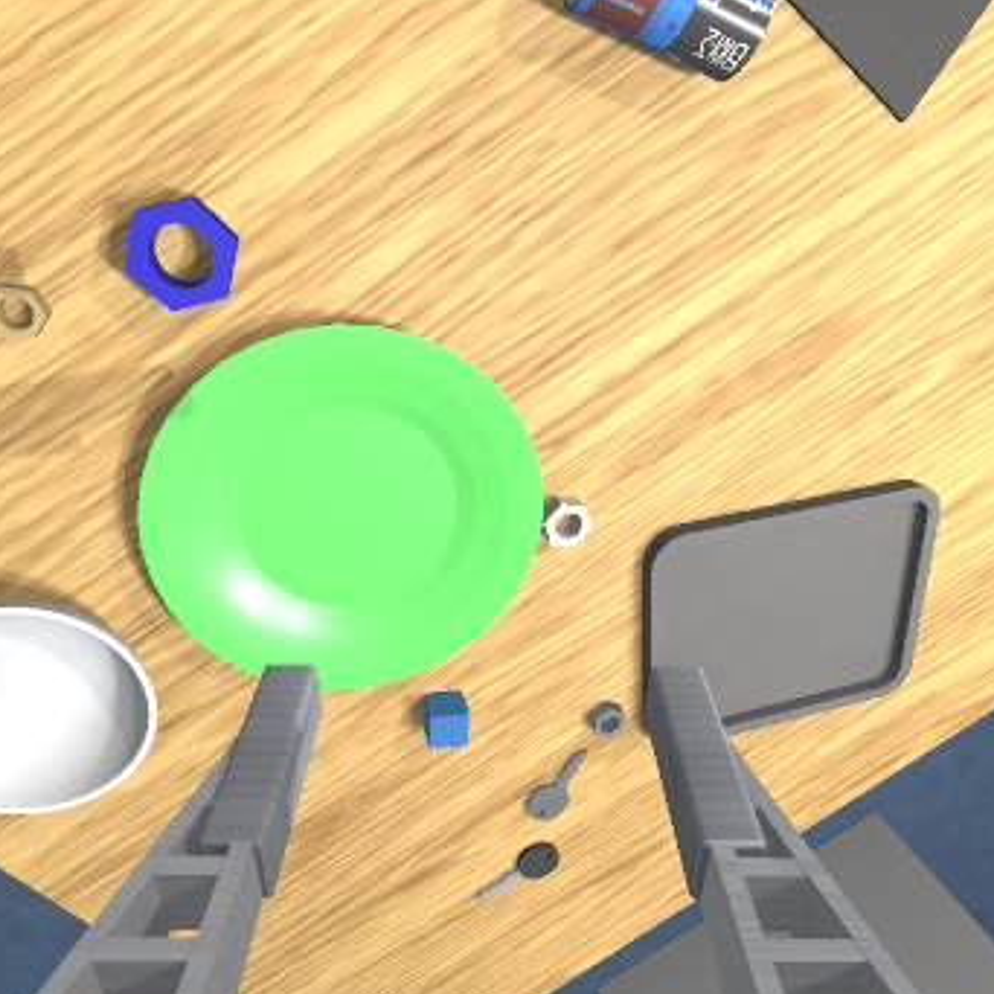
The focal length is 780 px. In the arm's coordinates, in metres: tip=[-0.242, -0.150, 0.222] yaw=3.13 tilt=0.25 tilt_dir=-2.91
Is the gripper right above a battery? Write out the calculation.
Battery: pixel (678, 10)
Spot straight below the gripper: (362, 371)
Error right in the picture ~ 0.104 m
Error up in the picture ~ 0.116 m
Picture right, in the arm's axes = (cos(yaw), sin(yaw)) = (cos(3.13), sin(3.13)) = (-1.000, 0.012)
Picture up, in the arm's axes = (-sin(yaw), cos(yaw)) = (-0.012, -1.000)
Move = error right * picture right + error up * picture up = 0.104 * (-1.000, 0.012) + 0.116 * (-0.012, -1.000) = (-0.105, -0.115) m
Goal = tip + move = (-0.242, -0.150) + (-0.105, -0.115) = (-0.347, -0.265) m
Distance to move = sqrt((-0.105)**2 + (-0.115)**2) = 0.156 m
Lined up (within 0.02 m)? 0.156 >= 0.02, so no
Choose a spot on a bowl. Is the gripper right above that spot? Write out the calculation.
Bowl: pixel (13, 707)
Spot straight below the gripper: (362, 371)
Error right in the picture ~ -0.148 m
Error up in the picture ~ -0.134 m
Picture right, in the arm's axes = (cos(yaw), sin(yaw)) = (cos(3.13), sin(3.13)) = (-1.000, 0.012)
Picture up, in the arm's axes = (-sin(yaw), cos(yaw)) = (-0.012, -1.000)
Move = error right * picture right + error up * picture up = -0.148 * (-1.000, 0.012) + (-0.134) * (-0.012, -1.000) = (0.150, 0.132) m
Goal = tip + move = (-0.242, -0.150) + (0.150, 0.132) = (-0.092, -0.018) m
Distance to move = sqrt(0.150**2 + 0.132**2) = 0.200 m
Lined up (within 0.02 m)? 0.200 >= 0.02, so no
